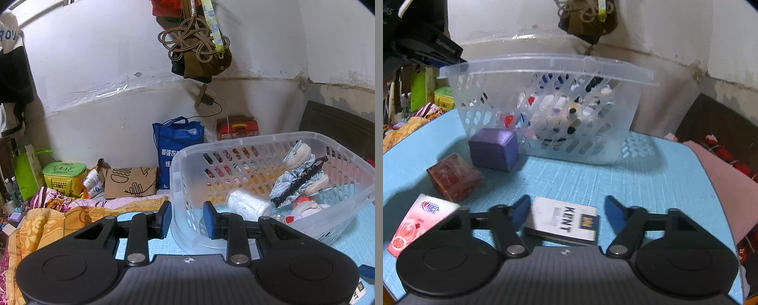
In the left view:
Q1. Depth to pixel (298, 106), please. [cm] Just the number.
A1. 104.6

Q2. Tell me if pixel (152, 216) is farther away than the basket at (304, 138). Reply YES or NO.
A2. NO

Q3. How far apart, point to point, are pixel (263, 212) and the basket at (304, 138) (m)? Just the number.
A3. 0.171

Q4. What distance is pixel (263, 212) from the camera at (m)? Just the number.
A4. 0.219

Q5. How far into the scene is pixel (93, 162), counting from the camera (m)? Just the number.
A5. 0.944

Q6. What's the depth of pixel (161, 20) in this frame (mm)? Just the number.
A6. 672

